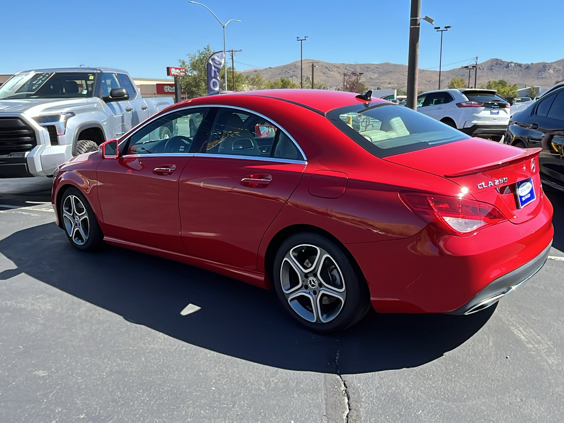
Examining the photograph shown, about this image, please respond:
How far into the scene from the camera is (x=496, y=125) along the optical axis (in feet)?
43.4

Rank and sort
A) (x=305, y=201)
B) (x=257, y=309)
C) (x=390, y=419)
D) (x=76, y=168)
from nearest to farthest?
(x=390, y=419)
(x=305, y=201)
(x=257, y=309)
(x=76, y=168)

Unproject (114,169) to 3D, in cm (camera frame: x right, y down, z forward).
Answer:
(-150, -37, 457)

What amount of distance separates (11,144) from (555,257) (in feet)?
22.5

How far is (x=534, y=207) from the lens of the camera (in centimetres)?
326

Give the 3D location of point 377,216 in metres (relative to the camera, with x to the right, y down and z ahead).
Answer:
(0.54, 0.03, 2.88)

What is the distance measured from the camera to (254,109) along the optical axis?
12.2ft

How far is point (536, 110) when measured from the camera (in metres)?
7.12

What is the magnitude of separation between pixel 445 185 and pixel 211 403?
1714mm

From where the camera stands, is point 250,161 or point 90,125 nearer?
point 250,161

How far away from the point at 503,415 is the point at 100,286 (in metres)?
3.18

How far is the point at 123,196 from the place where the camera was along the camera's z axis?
177 inches

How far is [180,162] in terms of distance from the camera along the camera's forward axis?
4016 millimetres

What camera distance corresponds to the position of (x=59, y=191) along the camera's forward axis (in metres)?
5.24

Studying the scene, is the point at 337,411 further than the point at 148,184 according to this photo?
No

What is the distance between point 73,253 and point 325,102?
307 centimetres

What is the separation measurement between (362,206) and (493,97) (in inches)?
488

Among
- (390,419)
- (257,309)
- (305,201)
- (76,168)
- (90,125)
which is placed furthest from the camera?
(90,125)

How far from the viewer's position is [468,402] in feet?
8.52

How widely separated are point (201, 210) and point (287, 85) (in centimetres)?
5650

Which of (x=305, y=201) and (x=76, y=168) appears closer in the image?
(x=305, y=201)

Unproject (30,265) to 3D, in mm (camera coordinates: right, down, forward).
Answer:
(-2380, 513, 4834)

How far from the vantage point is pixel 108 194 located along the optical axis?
465 centimetres
